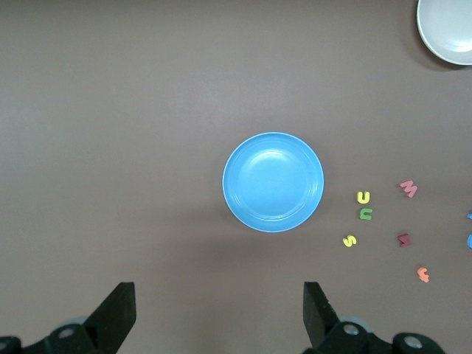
> Before I pick it up, is the blue plate at x=273, y=175 wider than 29 centimeters? Reply YES or NO.
NO
> I'd like the distance from the camera to the blue plate at x=273, y=175. Use centimetres.
58 centimeters
